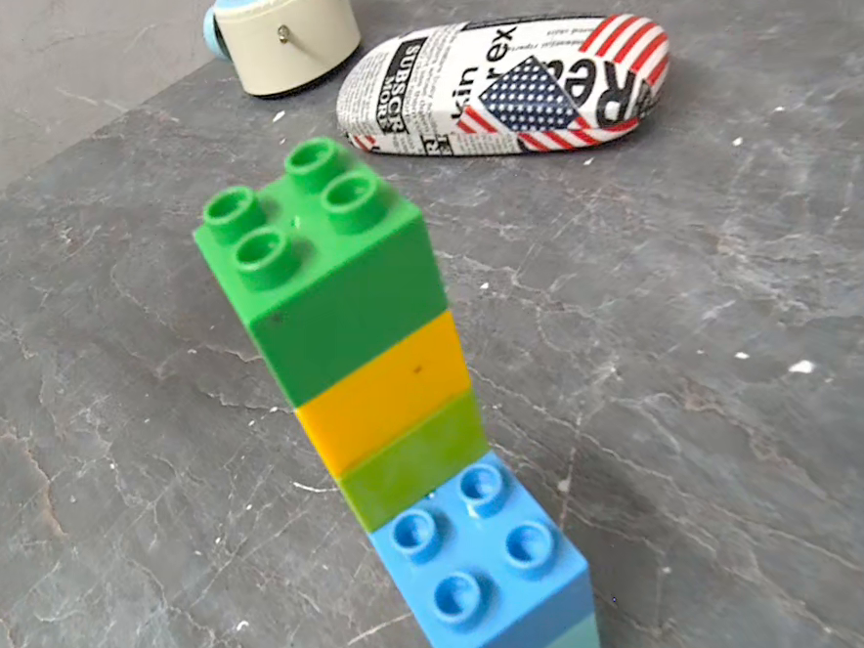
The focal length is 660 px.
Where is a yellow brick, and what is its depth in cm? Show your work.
Pixel: (401, 387)
Endpoints: (315, 446), (460, 349)
Span in the image = √((460 - 315)² + (446 - 349)²) = 174 px
Real span ≈ 3.0 cm
Depth = focal length · real span / span in the image = 660 · 3.0 / 174 = 11.4 cm
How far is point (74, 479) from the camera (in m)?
0.261
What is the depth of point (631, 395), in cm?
20.4
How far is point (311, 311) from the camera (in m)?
0.099
